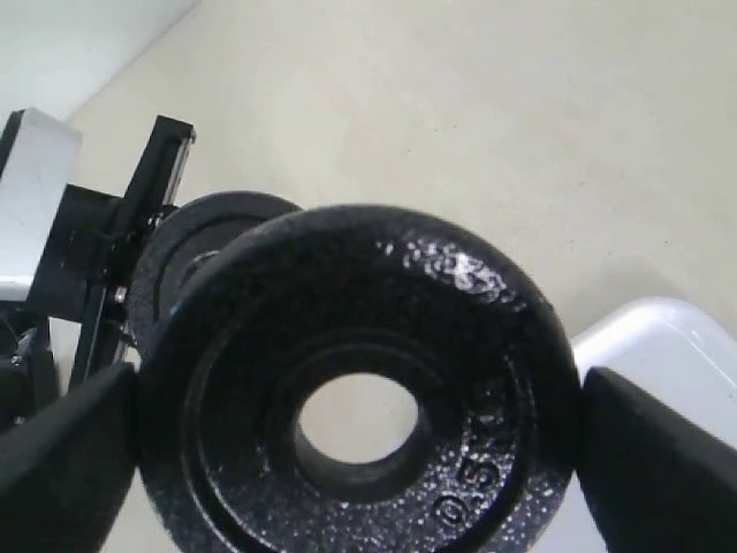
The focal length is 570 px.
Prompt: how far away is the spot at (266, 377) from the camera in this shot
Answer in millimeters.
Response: It's 94 millimeters away.

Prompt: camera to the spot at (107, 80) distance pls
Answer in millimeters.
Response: Looks like 851 millimeters.

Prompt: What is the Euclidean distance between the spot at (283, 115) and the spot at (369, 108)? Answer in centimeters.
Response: Roughly 11.3 centimeters in a straight line.

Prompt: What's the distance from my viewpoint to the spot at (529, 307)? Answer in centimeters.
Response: Its depth is about 9.4 centimeters.

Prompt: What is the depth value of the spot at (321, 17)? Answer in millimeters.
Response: Roughly 669 millimeters.

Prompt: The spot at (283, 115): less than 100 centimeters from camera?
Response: yes

